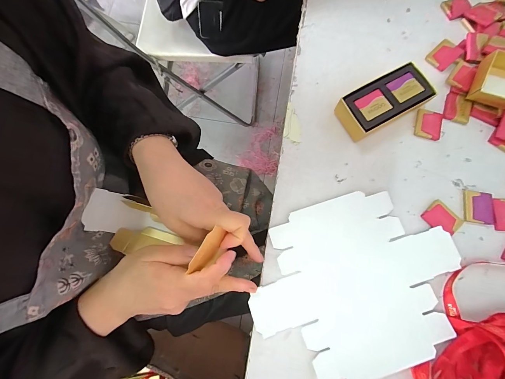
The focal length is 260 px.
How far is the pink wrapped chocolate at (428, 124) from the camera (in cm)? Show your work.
Endpoints: (431, 111), (425, 139)
Actual span ≈ 3.8 cm
Span in pixels = sqrt((431 - 425)^2 + (139 - 111)^2) = 29 px
Distance = focal length * actual span / span in pixels = 260 * 3.8 / 29 = 34.1 cm
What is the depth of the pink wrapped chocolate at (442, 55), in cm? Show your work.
Endpoints: (435, 68), (462, 42)
Actual span ≈ 5.4 cm
Span in pixels = sqrt((462 - 435)^2 + (68 - 42)^2) = 37 px
Distance = focal length * actual span / span in pixels = 260 * 5.4 / 37 = 37.9 cm
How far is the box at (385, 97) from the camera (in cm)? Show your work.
Endpoints: (340, 123), (424, 76)
Actual span ≈ 12.6 cm
Span in pixels = sqrt((424 - 340)^2 + (123 - 76)^2) = 96 px
Distance = focal length * actual span / span in pixels = 260 * 12.6 / 96 = 34.1 cm
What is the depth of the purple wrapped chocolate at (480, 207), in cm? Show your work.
Endpoints: (478, 191), (478, 223)
Actual span ≈ 3.9 cm
Span in pixels = 223 - 191 = 32 px
Distance = focal length * actual span / span in pixels = 260 * 3.9 / 32 = 31.7 cm
